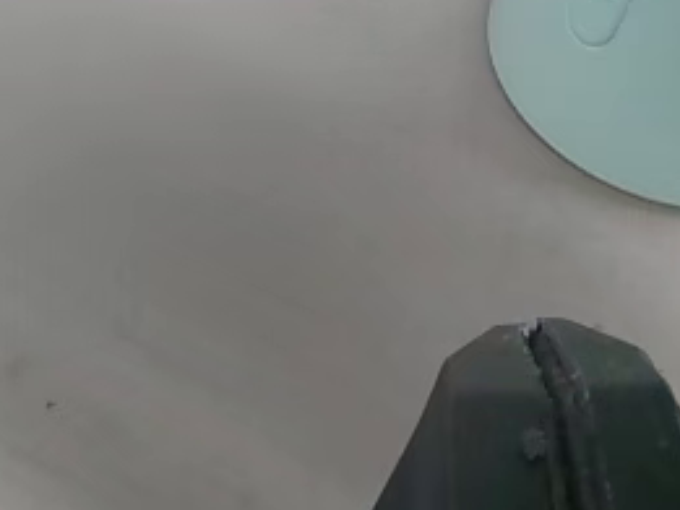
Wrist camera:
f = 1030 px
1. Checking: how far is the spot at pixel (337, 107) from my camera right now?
0.187 meters
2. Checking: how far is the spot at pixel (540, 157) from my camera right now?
0.185 meters
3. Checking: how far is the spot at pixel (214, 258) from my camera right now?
0.165 meters
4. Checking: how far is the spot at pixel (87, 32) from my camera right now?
0.194 meters
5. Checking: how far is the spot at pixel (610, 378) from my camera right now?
0.075 meters
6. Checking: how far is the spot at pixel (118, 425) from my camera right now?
0.148 meters
